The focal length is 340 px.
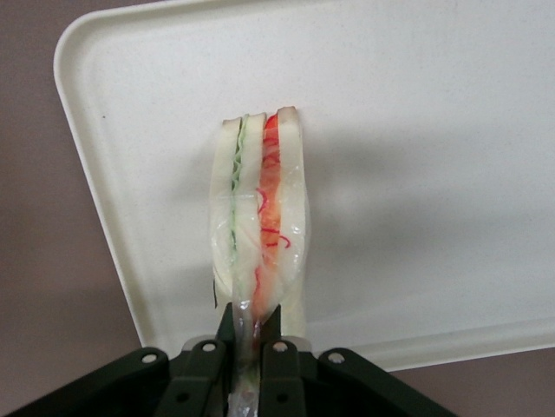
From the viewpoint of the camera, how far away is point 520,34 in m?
0.200

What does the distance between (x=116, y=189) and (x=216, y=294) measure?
0.108 m

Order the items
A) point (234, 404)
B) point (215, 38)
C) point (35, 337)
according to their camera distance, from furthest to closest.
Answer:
point (35, 337) > point (215, 38) > point (234, 404)

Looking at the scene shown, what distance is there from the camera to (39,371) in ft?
0.863

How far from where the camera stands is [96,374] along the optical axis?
10.2 cm

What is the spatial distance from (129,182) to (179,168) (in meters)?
0.034

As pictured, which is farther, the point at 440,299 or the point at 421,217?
the point at 440,299

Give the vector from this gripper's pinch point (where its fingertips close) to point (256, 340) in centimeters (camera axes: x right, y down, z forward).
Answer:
(0.2, 0.0, -2.6)

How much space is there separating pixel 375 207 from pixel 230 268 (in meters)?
0.118

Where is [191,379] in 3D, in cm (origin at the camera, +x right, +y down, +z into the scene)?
(-2.5, 4.7, 9.4)

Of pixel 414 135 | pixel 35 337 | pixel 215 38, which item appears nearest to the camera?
pixel 215 38

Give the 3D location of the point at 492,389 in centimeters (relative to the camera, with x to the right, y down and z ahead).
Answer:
(18.2, 15.0, 28.5)

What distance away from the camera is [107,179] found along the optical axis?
0.214 meters

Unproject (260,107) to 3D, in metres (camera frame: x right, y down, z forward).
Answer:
(-0.012, -0.065, 0.207)

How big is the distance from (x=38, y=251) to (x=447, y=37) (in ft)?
0.982

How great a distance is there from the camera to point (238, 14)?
190mm

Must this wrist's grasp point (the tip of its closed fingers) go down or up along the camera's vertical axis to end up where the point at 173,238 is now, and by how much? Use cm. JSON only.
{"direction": "up", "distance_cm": 3.5}

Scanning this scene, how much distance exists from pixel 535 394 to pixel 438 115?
0.259 m

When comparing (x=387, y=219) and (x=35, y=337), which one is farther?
(x=35, y=337)

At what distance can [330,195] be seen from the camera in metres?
0.225

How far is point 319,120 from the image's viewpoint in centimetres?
21.0

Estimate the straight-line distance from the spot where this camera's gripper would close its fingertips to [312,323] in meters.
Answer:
0.104

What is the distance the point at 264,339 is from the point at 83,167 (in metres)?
0.156

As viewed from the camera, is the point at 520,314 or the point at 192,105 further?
the point at 520,314

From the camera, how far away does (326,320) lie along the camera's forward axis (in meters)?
0.255

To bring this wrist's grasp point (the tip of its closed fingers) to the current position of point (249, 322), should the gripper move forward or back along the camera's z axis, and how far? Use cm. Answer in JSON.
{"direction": "back", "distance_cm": 2.3}

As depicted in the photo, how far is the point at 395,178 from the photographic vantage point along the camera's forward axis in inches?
8.80
